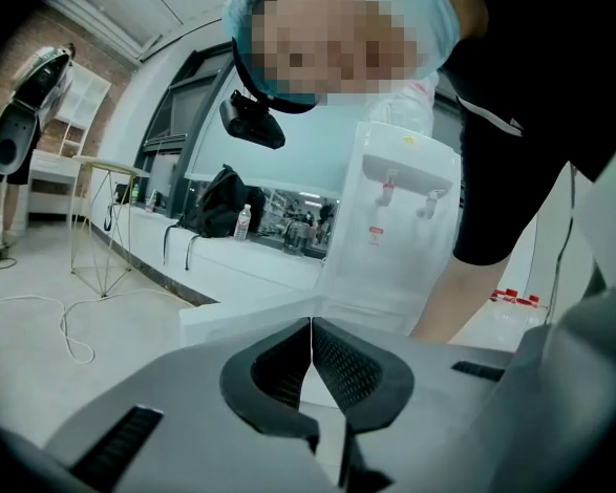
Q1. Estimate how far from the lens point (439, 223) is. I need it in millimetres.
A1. I'd say 355 millimetres.

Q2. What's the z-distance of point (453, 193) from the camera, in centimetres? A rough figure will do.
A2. It's 33 centimetres away.

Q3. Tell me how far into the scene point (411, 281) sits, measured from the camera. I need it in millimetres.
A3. That's 382 millimetres.

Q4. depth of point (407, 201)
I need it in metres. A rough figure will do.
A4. Maybe 0.37 metres.

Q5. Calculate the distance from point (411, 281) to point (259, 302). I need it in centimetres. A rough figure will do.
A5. I'd say 39 centimetres.

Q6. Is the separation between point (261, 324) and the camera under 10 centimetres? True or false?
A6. False.

